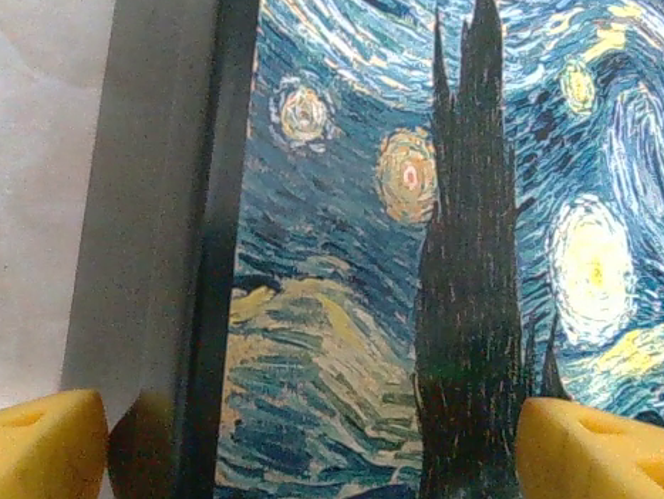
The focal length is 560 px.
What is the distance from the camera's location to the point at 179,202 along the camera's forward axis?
8.1cm

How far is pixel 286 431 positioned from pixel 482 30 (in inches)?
3.17

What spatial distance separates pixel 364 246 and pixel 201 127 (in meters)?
0.031

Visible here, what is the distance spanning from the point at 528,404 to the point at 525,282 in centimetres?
2.5

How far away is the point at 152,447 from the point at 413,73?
2.81 inches

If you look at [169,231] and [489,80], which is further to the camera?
[489,80]

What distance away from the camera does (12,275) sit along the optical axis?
0.430 feet

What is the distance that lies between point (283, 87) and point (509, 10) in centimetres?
5.7

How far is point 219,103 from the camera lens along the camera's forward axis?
3.07 inches

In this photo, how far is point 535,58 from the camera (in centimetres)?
11.4

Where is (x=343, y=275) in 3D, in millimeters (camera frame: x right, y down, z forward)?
(2, 4, 86)

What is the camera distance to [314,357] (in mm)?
82

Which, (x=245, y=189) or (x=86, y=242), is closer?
(x=245, y=189)

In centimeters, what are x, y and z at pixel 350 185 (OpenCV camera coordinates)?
(0.3, -1.0, 8.8)

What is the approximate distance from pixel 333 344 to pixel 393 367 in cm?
1.2

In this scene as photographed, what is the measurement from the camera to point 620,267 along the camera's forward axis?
127 mm

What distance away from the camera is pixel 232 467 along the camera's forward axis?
0.074 metres

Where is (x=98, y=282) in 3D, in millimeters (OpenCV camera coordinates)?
(-50, 7, 118)

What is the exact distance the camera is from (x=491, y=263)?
10.4 cm

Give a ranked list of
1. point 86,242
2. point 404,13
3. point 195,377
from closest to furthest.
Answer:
point 195,377, point 404,13, point 86,242

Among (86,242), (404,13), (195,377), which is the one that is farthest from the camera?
(86,242)

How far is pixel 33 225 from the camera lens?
134mm

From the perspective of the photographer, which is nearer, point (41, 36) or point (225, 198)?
point (225, 198)
